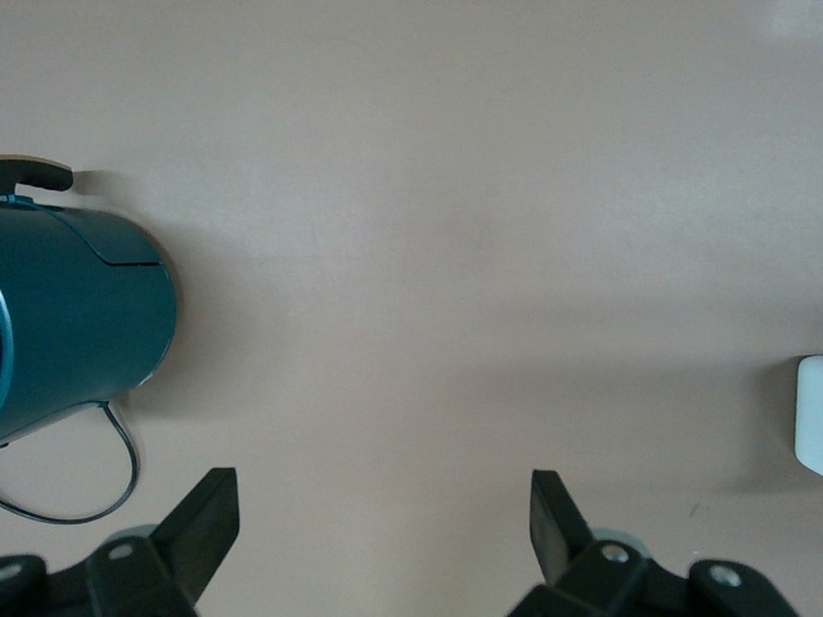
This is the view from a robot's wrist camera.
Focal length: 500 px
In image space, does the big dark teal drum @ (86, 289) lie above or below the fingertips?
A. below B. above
B

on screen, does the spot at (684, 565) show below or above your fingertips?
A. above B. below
B

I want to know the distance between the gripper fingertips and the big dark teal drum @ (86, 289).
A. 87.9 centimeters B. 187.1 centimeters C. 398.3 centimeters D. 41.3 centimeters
D

